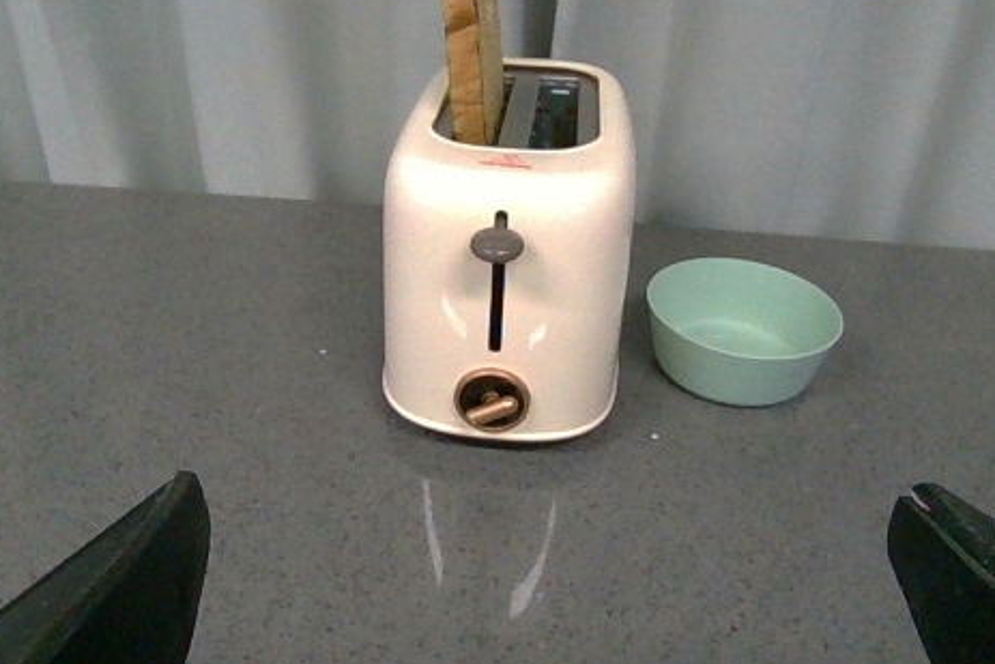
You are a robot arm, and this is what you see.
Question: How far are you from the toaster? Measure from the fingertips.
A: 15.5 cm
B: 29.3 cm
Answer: B: 29.3 cm

